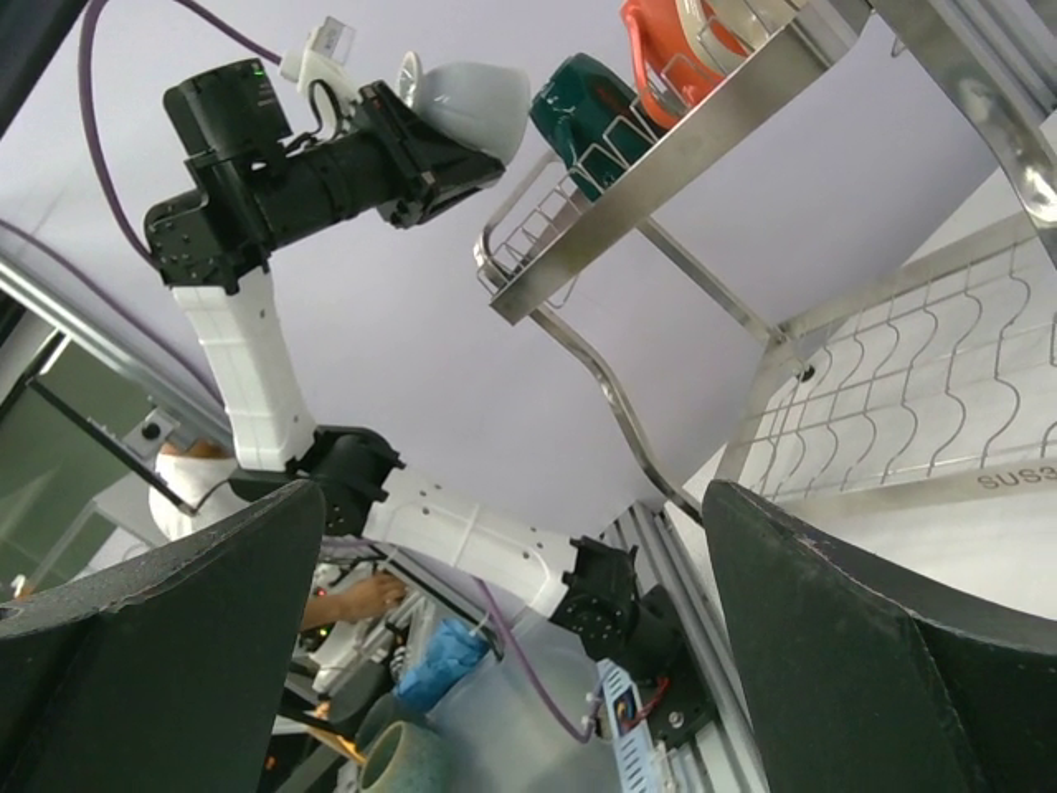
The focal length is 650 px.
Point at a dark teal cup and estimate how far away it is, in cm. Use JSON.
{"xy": [587, 108], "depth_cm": 49.5}
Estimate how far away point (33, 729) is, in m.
0.061
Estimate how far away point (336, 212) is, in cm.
47.8
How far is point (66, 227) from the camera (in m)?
0.818
